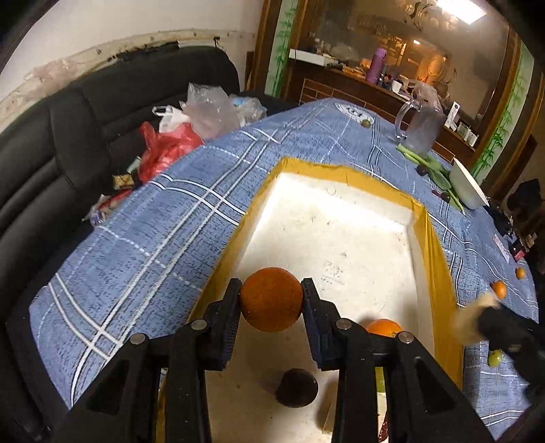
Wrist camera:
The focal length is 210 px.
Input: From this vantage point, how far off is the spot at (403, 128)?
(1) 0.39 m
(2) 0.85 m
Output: 2
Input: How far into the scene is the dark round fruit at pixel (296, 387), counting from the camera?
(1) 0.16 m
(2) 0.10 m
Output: 2
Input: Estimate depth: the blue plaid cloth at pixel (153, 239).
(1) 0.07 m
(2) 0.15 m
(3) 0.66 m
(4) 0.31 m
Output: 2
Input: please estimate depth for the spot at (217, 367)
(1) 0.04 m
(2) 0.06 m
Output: 2
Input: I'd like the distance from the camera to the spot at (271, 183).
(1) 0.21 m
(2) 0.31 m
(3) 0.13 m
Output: 1
